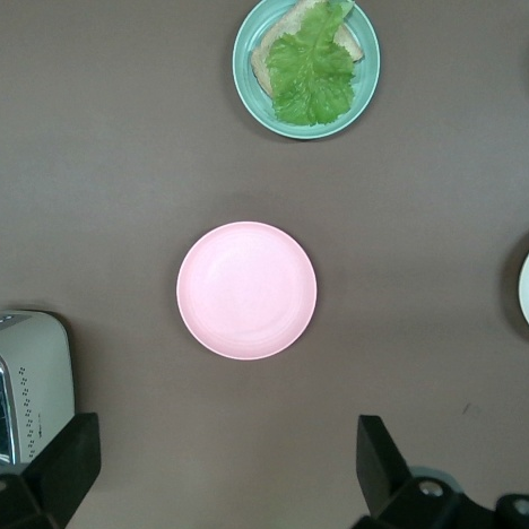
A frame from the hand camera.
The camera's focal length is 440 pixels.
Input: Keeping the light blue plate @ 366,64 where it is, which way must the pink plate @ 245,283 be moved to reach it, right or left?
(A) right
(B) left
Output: (A) right
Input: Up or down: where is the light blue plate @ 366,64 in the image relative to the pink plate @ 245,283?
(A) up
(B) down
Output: (A) up
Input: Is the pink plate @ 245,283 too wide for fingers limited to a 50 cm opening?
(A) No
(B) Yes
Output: (A) No
